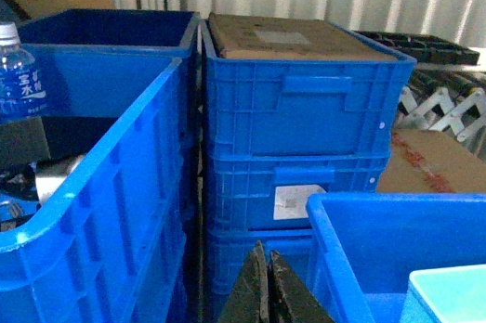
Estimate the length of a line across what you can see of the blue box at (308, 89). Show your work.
Actual size: about 30.7 cm
Edges: (205, 91), (400, 89)
Size in pixels = sqrt((400 - 205)^2 + (91 - 89)^2) = 195 px
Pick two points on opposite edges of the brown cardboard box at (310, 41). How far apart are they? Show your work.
Actual size: about 28.6 cm
Edges: (211, 35), (367, 45)
Size in pixels = sqrt((367 - 211)^2 + (45 - 35)^2) = 156 px
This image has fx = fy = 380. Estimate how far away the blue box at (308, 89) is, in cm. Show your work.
Distance from the camera = focal length * actual size / size in pixels = 380 * 30.7 / 195 = 59.8 cm
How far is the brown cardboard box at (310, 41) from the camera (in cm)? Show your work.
Distance from the camera = focal length * actual size / size in pixels = 380 * 28.6 / 156 = 69.7 cm
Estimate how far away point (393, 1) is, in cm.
151.3
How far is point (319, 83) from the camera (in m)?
0.556
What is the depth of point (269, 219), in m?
0.691
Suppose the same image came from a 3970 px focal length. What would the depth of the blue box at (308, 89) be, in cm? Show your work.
Distance from the camera = focal length * actual size / size in pixels = 3970 * 30.7 / 195 = 625.0 cm
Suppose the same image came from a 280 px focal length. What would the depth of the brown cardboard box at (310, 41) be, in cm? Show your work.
Distance from the camera = focal length * actual size / size in pixels = 280 * 28.6 / 156 = 51.3 cm
